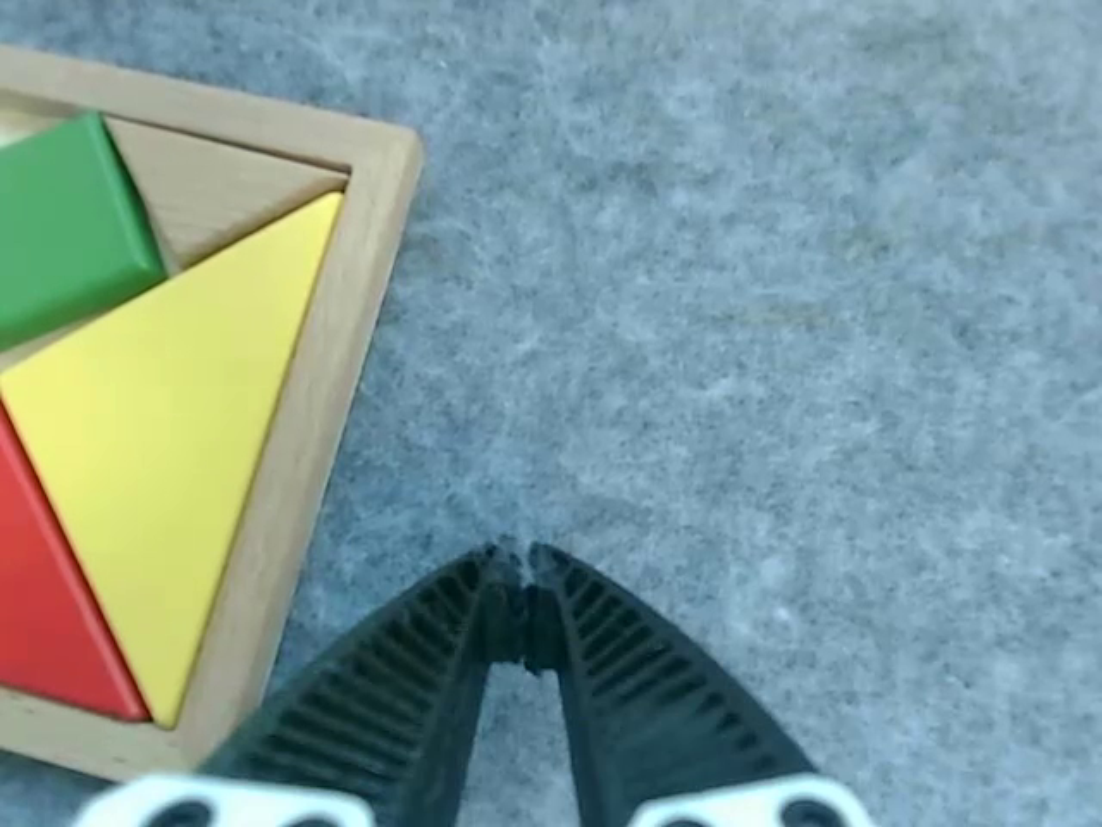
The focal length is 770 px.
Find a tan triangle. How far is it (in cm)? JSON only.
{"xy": [212, 193], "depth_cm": 14.2}
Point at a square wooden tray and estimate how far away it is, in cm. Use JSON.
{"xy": [376, 154], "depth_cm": 14.3}
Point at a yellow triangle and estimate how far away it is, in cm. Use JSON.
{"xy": [140, 414], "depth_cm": 13.3}
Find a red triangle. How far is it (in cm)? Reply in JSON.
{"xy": [59, 653], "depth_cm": 12.6}
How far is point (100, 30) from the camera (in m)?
0.16
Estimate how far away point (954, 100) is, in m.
0.15
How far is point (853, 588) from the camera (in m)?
0.14
